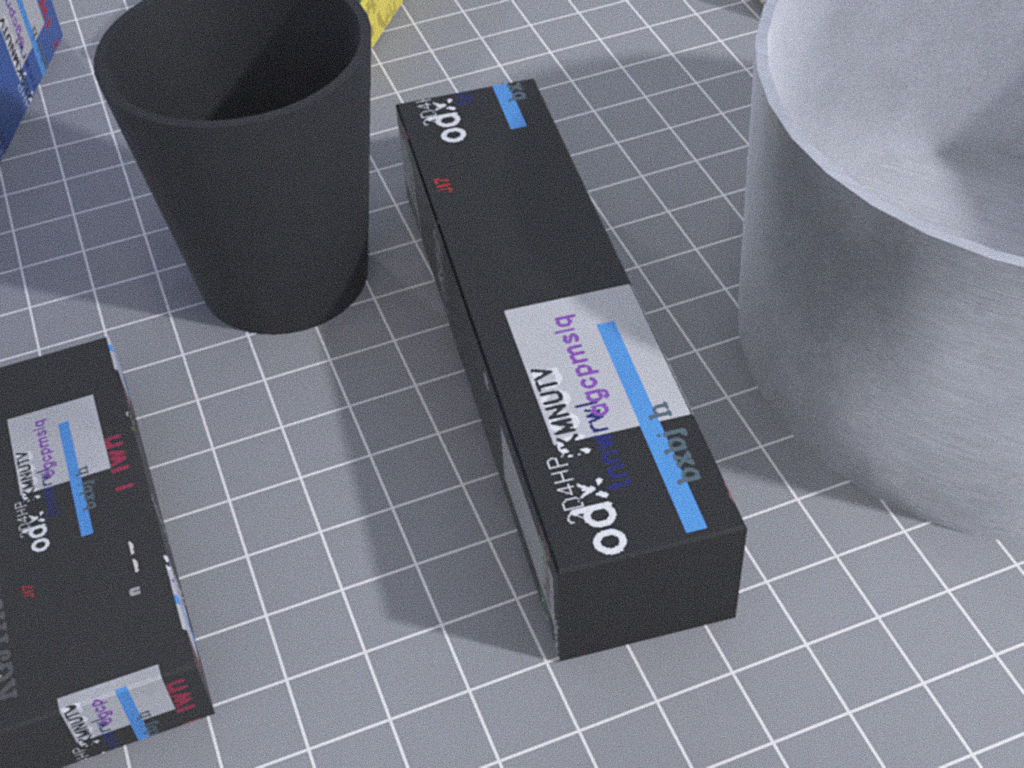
- depth order the point at <724, 551> vs the point at <473, 437> - farther: the point at <473, 437>
- depth order the cup at <256, 176> vs the point at <981, 153> - farther: the point at <981, 153>
- depth order the box at <568, 378> vs the point at <439, 40> - farther: the point at <439, 40>
- depth order the point at <875, 272> vs the point at <367, 152> - farther: the point at <367, 152>
- depth reading for the point at <862, 3>: 413 millimeters
